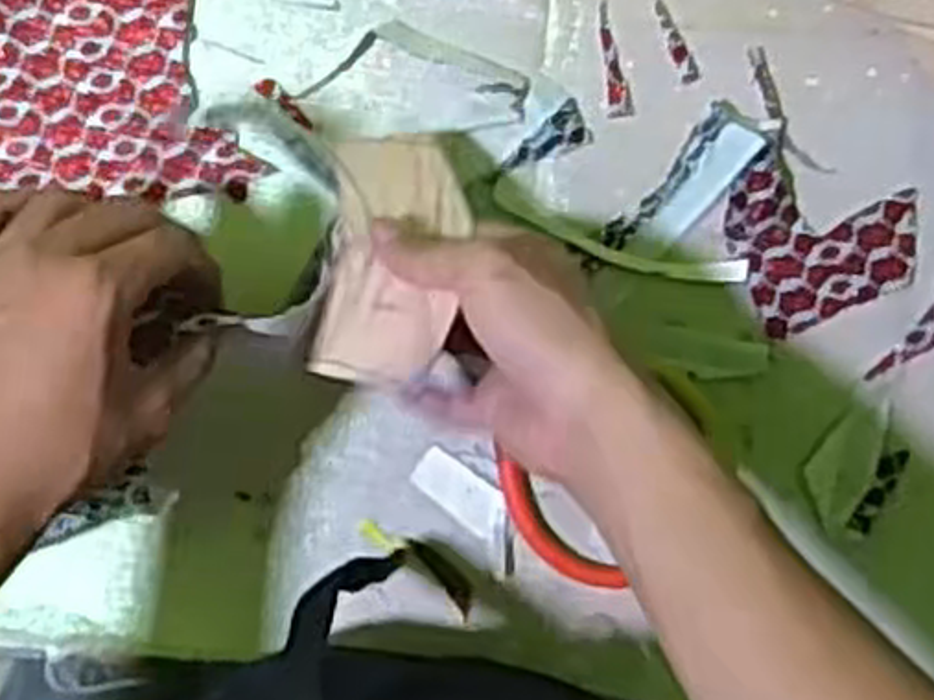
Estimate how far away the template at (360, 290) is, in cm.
57.0
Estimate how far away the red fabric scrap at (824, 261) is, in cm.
66.0
